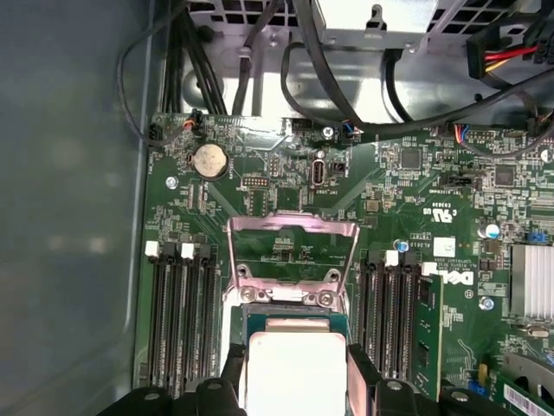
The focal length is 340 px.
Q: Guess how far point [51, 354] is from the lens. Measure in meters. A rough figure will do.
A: 0.13 meters
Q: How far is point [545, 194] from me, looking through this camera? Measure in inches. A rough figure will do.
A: 8 inches
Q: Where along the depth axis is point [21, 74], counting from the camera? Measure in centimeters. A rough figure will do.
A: 11 centimeters
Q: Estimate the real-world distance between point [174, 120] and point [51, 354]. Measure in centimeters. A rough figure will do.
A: 14 centimeters
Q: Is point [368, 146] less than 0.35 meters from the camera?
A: yes
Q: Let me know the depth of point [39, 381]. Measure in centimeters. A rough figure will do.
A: 13 centimeters
